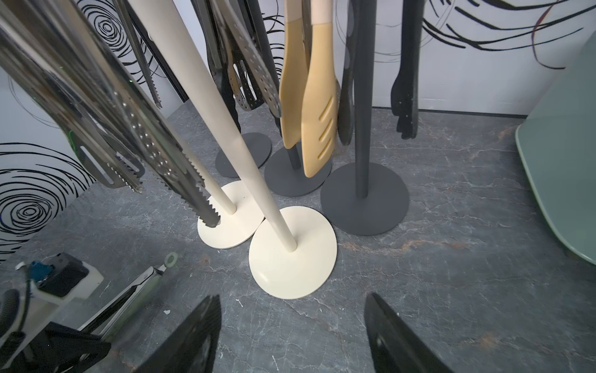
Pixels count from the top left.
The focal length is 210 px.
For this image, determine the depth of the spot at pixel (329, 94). around 142 mm
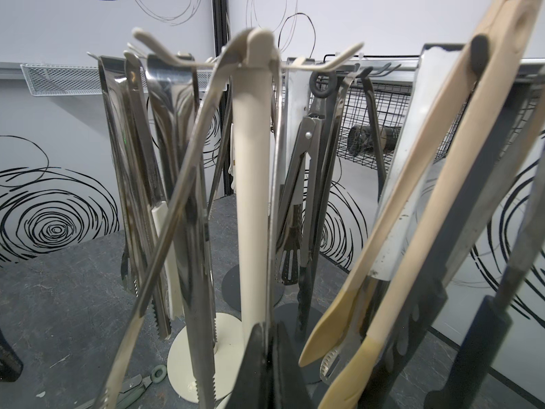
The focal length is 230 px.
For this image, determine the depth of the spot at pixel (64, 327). around 413 mm
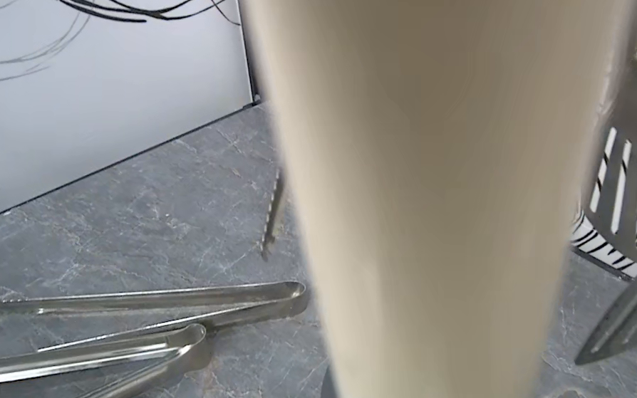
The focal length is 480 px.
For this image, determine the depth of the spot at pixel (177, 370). around 375 mm
